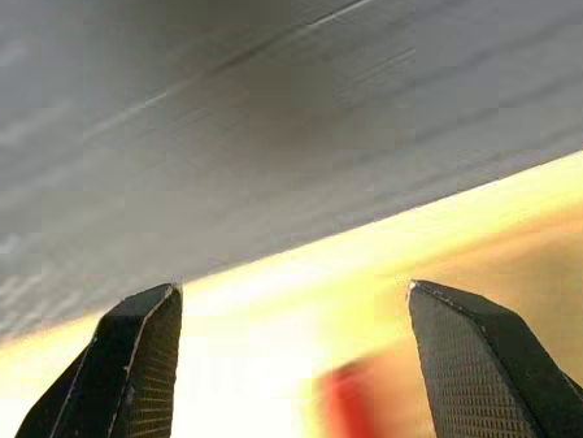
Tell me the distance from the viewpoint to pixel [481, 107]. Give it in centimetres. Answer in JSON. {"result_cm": 23.7}
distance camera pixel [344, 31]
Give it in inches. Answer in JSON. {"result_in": 8.2}
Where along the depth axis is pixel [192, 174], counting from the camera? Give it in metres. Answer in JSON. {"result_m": 0.252}
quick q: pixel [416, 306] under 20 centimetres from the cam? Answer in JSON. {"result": true}
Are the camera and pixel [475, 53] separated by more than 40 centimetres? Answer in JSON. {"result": false}
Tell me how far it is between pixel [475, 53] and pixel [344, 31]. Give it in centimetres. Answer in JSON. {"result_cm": 5.5}
